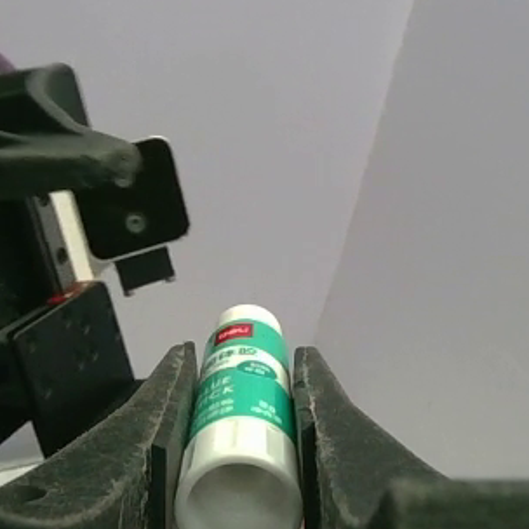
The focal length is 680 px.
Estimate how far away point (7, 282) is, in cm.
21.1
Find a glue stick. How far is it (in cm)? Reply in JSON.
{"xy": [237, 503], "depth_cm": 10.3}
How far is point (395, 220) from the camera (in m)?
0.86
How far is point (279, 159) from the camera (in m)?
0.80
